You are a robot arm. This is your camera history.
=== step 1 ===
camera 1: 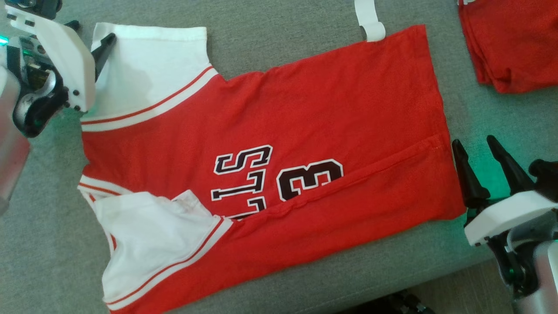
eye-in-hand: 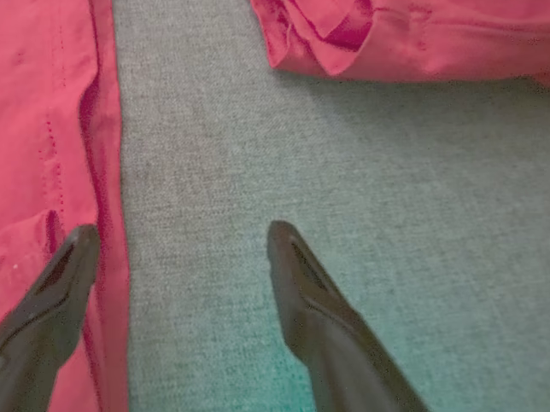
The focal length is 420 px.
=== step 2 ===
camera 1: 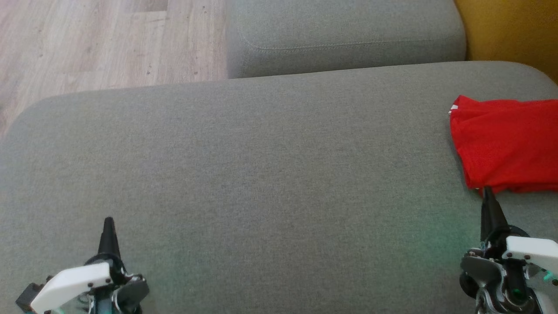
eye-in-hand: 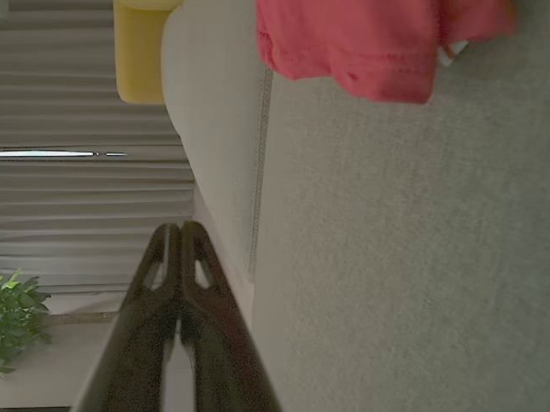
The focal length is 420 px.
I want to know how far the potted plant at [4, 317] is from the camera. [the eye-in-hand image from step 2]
Maybe 3055 mm.
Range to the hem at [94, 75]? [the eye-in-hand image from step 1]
135 mm from the camera.
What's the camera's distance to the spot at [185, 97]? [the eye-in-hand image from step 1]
Approximately 143 mm.
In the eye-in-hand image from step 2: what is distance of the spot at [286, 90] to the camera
I'd estimate 342 mm.
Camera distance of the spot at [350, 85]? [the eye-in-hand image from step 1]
The spot at [350, 85] sits about 158 mm away.
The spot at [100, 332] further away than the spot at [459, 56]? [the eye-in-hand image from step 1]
No.
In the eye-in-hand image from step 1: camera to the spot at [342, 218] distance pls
Somewhere near 135 mm.
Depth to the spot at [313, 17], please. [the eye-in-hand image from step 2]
It's about 204 mm away.
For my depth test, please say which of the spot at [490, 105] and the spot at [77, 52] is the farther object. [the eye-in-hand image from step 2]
I think the spot at [77, 52].
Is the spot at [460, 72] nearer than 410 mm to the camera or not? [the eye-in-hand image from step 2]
Yes.
